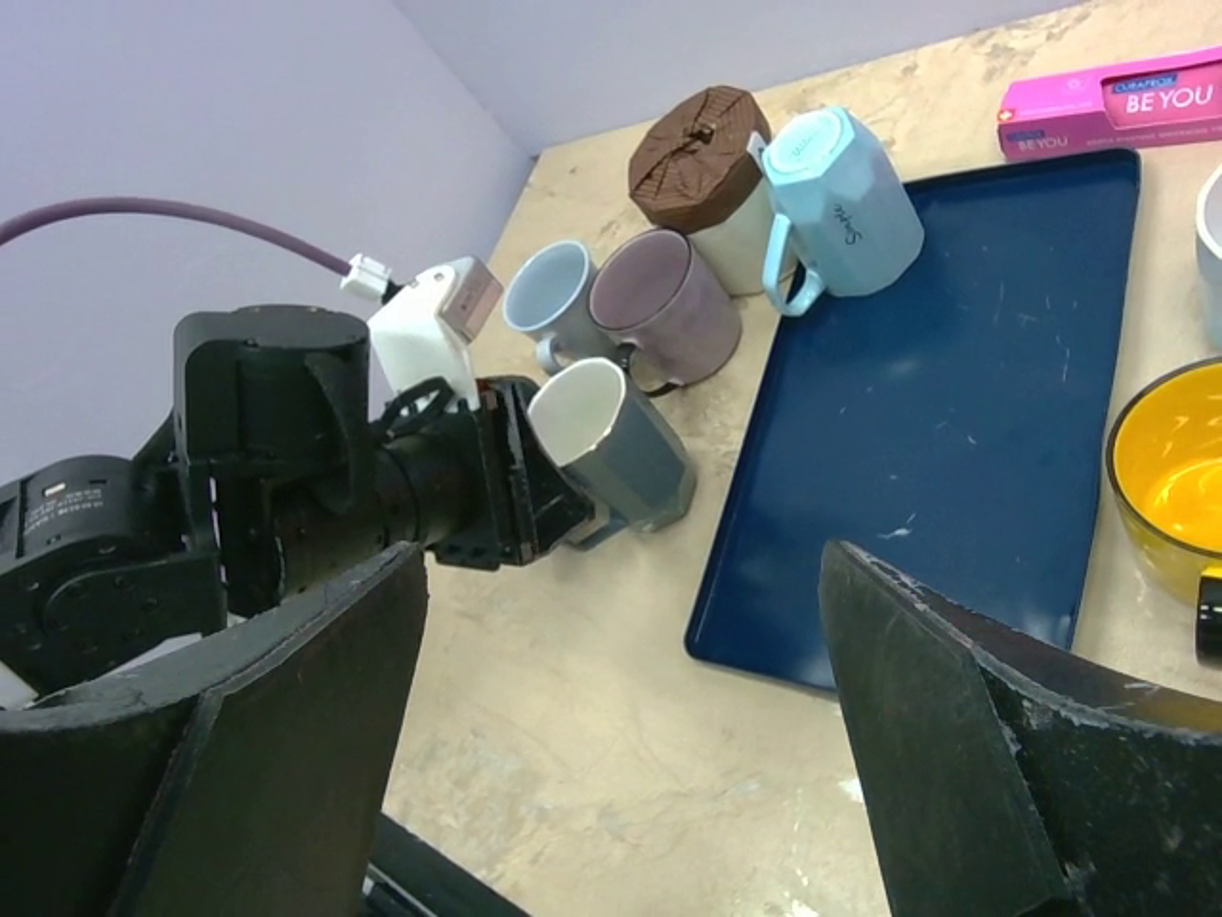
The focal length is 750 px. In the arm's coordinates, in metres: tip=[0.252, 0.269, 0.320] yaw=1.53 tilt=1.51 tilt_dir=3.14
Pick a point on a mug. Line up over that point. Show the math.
Mug: pixel (621, 449)
Where the gripper would land: (992, 814)
Gap right in the image ~ -0.132 m
Gap up in the image ~ 0.202 m
Image right, in the arm's axes = (cos(yaw), sin(yaw)) = (cos(1.53), sin(1.53)) = (0.041, 0.999)
Image up, in the arm's axes = (-sin(yaw), cos(yaw)) = (-0.999, 0.041)
Move = gap right * image right + gap up * image up = -0.132 * (0.041, 0.999) + 0.202 * (-0.999, 0.041) = (-0.207, -0.124) m
Goal = tip + move = (0.252, 0.269) + (-0.207, -0.124) = (0.045, 0.145) m
Length of the move = sqrt((-0.207)**2 + (-0.124)**2) = 0.241 m
Lined up already (within 0.02 m)? 0.241 >= 0.02, so no
